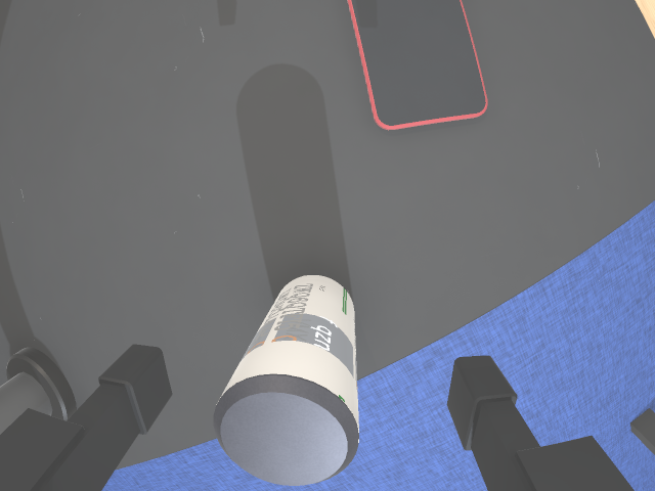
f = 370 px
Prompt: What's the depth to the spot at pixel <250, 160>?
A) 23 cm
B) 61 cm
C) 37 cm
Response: A

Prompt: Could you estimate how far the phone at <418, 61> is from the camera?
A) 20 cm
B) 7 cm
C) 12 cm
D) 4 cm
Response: A

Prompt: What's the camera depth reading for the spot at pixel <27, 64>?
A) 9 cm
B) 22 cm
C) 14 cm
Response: B

